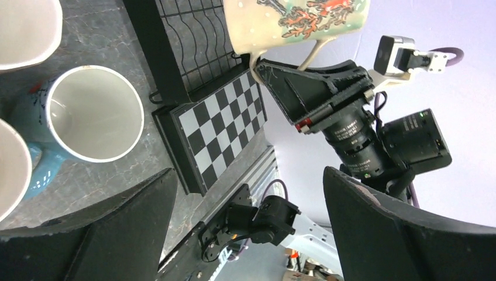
Sweeping your gaze up the frame from its lower edge, which would you notice first, the blue mug located at (76, 118) or the tall cream mug located at (269, 23)? -> the blue mug
Going straight to the blue mug located at (76, 118) from the tall cream mug located at (269, 23), does the wrist move toward the image's right or left side? -> left
Suppose the image is cut down the middle and the two halves trade places. Would the blue mug located at (76, 118) then sit in the right-hand half? -> yes
